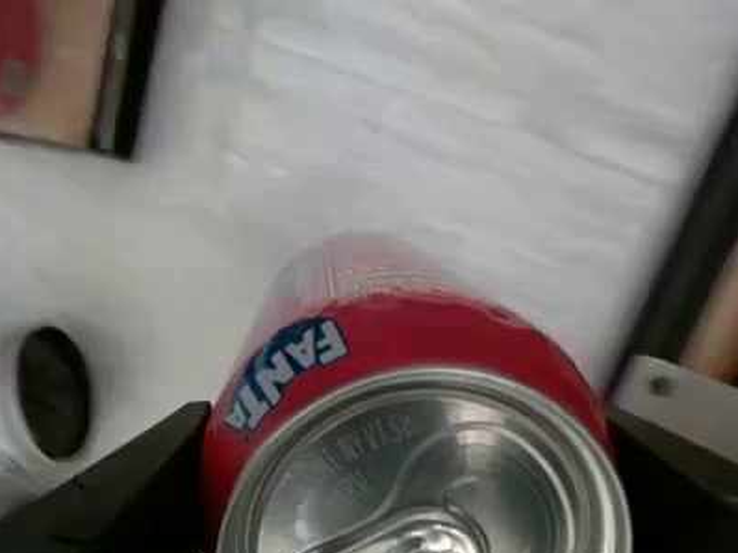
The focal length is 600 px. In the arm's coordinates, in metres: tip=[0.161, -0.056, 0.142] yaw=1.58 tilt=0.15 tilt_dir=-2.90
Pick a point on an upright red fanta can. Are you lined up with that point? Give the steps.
Upright red fanta can: at (412, 500)
Where the gripper would land: (409, 437)
Offset right in the image ~ -0.002 m
Offset up in the image ~ 0.005 m (measured parallel to the ground, though from here the point appears below the landing spot)
Image right, in the arm's axes = (cos(yaw), sin(yaw)) = (cos(1.58), sin(1.58)) = (-0.009, 1.000)
Image up, in the arm's axes = (-sin(yaw), cos(yaw)) = (-1.000, -0.009)
Move = offset right * image right + offset up * image up = -0.002 * (-0.009, 1.000) + 0.005 * (-1.000, -0.009) = (-0.005, -0.002) m
New position = tip + move = (0.161, -0.056) + (-0.005, -0.002) = (0.156, -0.058) m
Distance to move = sqrt((-0.005)**2 + (-0.002)**2) = 0.005 m
Lined up (within 0.02 m)? 0.005 < 0.02, so yes
